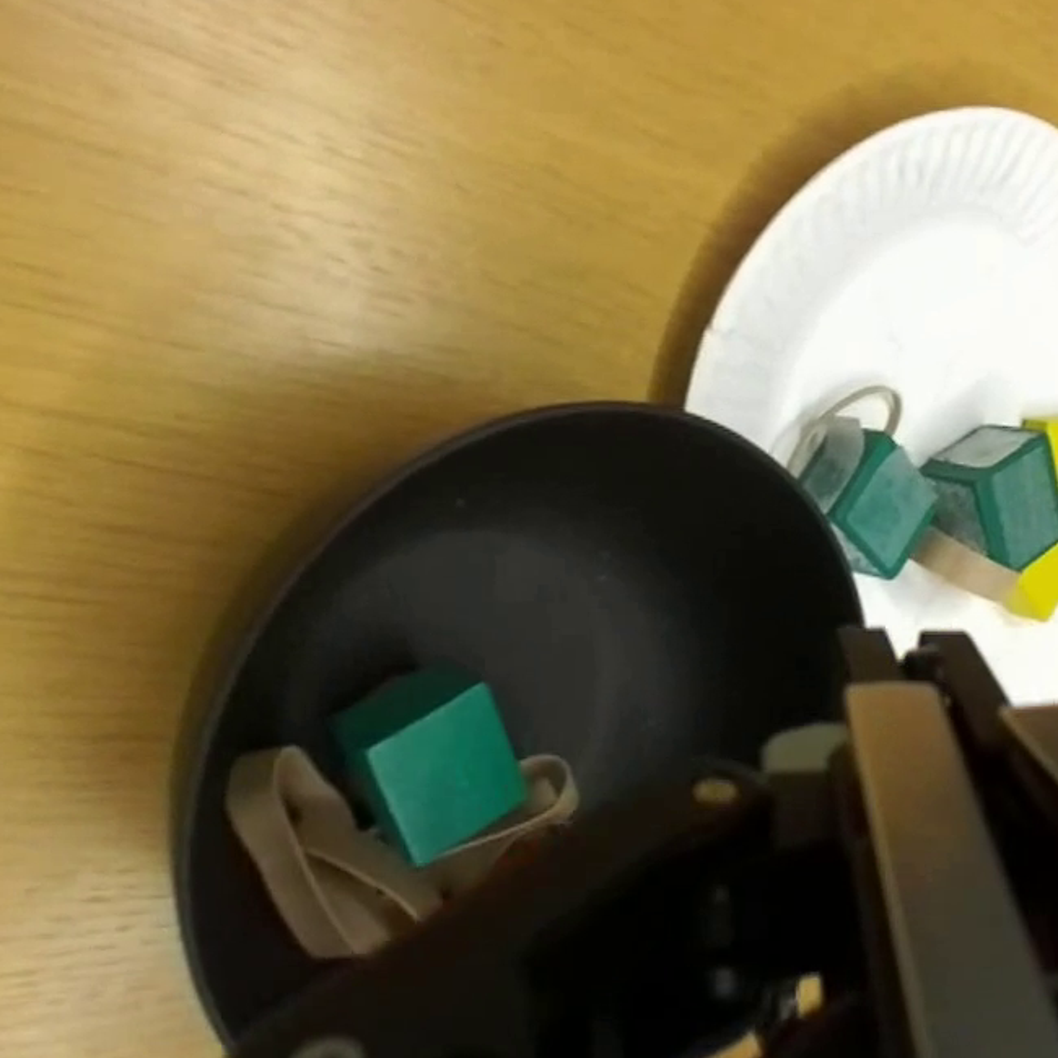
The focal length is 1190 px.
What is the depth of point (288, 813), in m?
0.25
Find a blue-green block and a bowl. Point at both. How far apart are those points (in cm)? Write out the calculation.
Blue-green block: pixel (419, 734), depth ≈ 25.2 cm
Bowl: pixel (593, 555), depth ≈ 30.9 cm
Gap across the image ≈ 4.9 cm
Depth gap = 30.9 − 25.2 = 5.7 cm
Straight-line distance = √(gap across the image² + depth gap²) = √(4.9² + 5.7²) = 7.5 cm
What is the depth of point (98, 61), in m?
0.23
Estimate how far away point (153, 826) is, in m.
0.26
